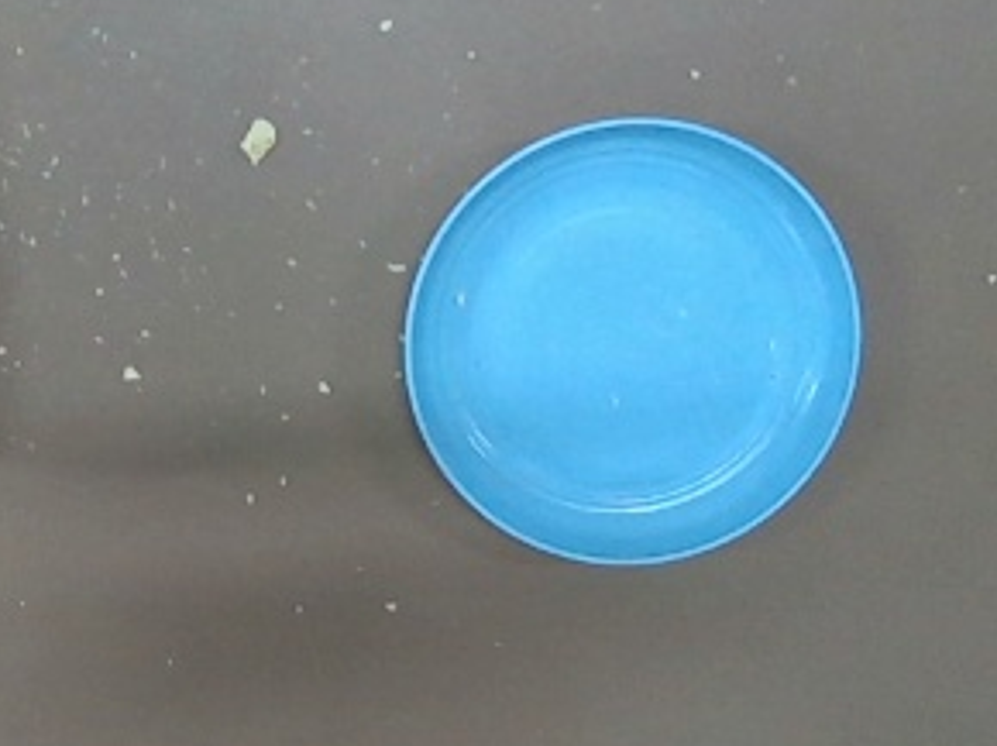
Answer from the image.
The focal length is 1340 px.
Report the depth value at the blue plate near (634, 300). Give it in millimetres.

It's roughly 595 millimetres from the lens.

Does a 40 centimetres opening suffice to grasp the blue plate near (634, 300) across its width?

Yes

